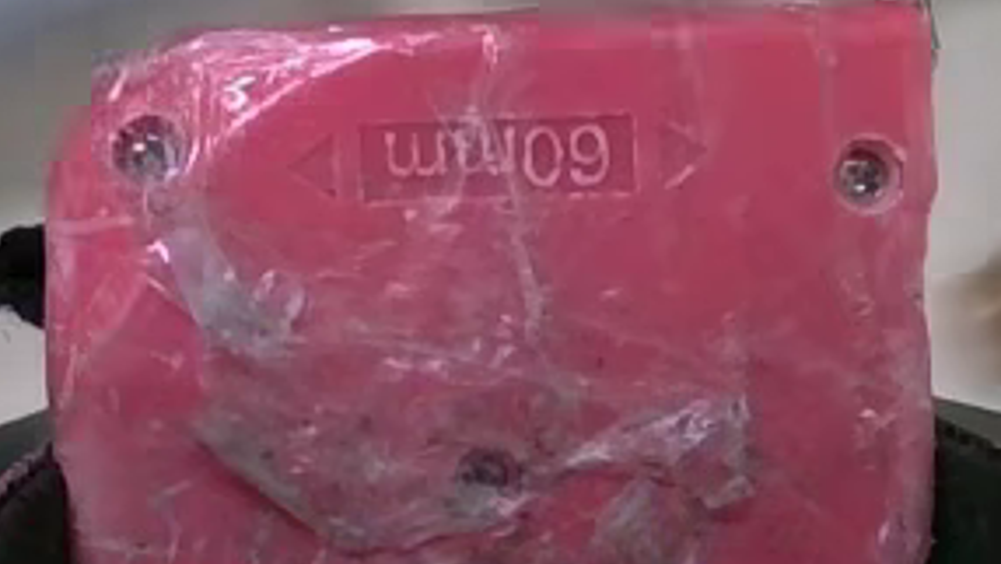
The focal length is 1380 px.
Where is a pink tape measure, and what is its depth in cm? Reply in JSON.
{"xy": [491, 362], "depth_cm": 8.4}
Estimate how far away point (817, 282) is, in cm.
8.5
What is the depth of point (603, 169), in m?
0.085
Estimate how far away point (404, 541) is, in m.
0.085
